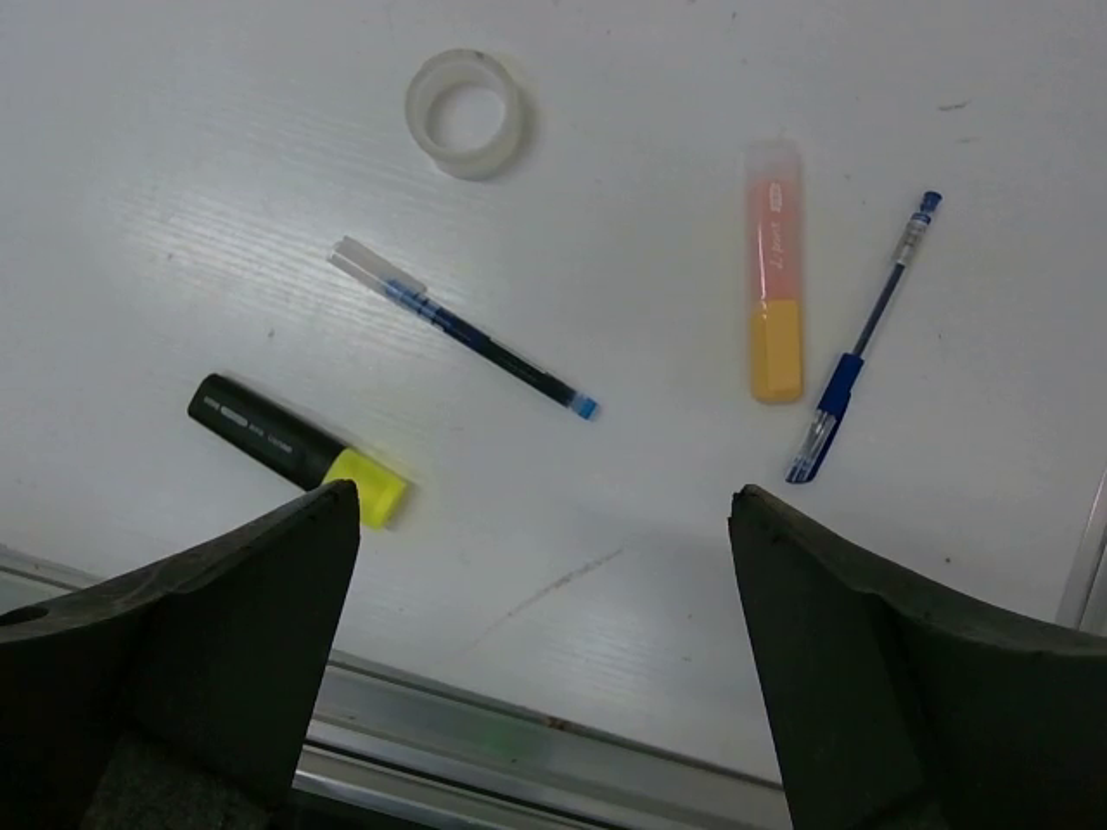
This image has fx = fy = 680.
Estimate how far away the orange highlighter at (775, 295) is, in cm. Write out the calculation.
Physical span ≈ 12.2 cm
Endpoints: (772, 141), (778, 402)
Span in pixels = sqrt((778 - 772)^2 + (402 - 141)^2) = 261 px
Depth = focal length * physical span / span in pixels = 680 * 12.2 / 261 = 31.8 cm
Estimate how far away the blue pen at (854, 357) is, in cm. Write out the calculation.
Physical span ≈ 14.8 cm
Endpoints: (798, 482), (929, 192)
Span in pixels = sqrt((929 - 798)^2 + (482 - 192)^2) = 318 px
Depth = focal length * physical span / span in pixels = 680 * 14.8 / 318 = 31.6 cm
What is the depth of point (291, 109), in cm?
31.6
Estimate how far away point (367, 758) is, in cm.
33.1
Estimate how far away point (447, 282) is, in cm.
31.8
